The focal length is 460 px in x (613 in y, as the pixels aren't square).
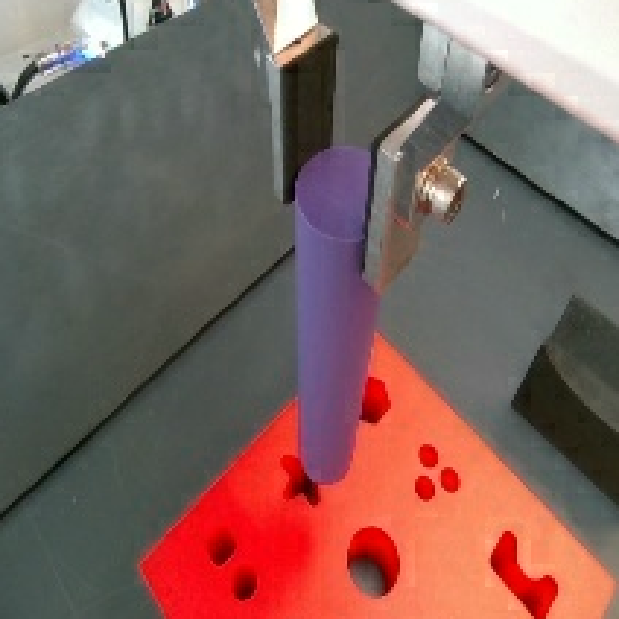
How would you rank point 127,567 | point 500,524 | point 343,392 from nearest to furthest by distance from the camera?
point 343,392 → point 500,524 → point 127,567

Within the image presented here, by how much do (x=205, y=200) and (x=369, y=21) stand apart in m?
0.277

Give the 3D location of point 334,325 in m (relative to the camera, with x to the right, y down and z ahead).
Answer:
(0.009, 0.005, 0.172)

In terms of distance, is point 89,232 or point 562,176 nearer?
point 89,232

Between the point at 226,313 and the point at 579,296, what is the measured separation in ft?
1.230

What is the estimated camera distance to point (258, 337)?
0.453 meters

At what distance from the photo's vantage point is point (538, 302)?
48.1cm

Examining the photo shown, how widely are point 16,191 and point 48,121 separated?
49 millimetres

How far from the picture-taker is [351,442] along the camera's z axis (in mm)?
246

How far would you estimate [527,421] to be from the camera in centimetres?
41.4

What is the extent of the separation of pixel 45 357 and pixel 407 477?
0.297m

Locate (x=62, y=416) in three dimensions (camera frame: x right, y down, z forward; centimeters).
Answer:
(-20.6, 6.7, 38.1)

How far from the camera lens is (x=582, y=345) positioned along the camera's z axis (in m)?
0.439

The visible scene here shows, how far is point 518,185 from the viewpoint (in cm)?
56.8

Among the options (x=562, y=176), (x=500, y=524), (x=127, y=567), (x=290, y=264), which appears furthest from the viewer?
(x=562, y=176)

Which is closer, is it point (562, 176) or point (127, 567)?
point (127, 567)

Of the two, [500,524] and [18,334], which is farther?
[18,334]

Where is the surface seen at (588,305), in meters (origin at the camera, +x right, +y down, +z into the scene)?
(0.270, -0.003, 0.438)

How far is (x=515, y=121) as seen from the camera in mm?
562

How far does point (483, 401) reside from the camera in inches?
16.66

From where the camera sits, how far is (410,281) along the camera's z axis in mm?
490

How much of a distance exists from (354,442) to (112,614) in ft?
0.722

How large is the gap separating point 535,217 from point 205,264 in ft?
1.266
